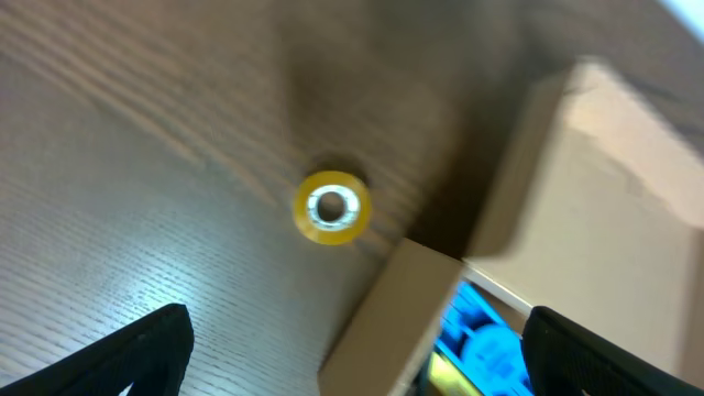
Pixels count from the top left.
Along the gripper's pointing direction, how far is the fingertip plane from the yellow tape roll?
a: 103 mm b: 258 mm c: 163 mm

c: 163 mm

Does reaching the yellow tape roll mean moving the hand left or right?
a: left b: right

a: left

